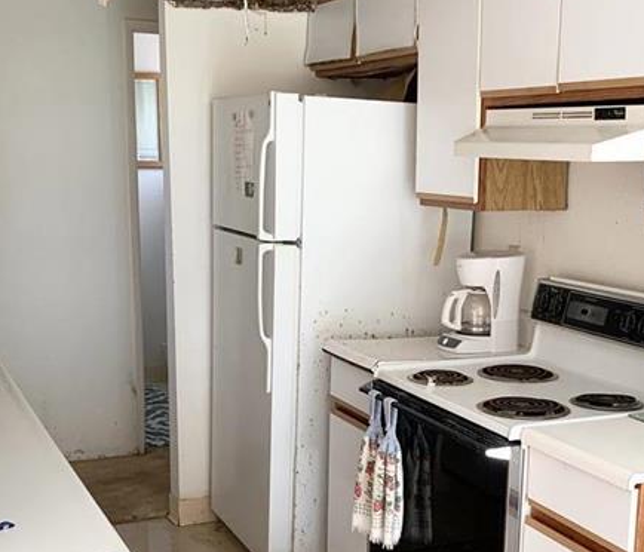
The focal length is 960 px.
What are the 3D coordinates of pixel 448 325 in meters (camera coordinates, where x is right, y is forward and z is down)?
(0.41, 3.11, 0.16)

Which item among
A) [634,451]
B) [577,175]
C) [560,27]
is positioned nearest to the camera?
[634,451]

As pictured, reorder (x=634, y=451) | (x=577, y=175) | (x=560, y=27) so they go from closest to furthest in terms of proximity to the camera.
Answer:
(x=634, y=451) < (x=560, y=27) < (x=577, y=175)

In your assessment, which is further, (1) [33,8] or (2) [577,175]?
(1) [33,8]

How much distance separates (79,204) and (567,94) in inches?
112

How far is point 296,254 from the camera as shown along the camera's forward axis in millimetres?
3336

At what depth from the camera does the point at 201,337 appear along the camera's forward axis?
3955 mm

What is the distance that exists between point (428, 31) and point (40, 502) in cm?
204

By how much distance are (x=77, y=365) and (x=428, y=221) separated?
2159mm

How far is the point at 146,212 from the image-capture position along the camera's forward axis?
21.4 feet

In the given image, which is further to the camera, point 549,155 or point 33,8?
point 33,8

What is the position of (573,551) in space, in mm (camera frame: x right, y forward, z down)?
(561, 2103, 614)

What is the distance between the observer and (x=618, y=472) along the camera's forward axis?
195 cm

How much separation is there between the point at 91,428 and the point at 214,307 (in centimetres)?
135

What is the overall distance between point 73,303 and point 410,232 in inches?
79.2

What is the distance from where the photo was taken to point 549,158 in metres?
2.42

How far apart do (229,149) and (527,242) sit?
1.18m

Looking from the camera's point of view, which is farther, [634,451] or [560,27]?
[560,27]

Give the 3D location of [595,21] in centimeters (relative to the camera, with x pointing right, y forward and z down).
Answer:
(68, 239, -63)

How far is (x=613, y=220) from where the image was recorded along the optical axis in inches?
111

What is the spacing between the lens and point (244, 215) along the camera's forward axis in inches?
139

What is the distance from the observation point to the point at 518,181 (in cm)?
299

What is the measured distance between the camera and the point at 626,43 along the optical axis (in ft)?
7.52
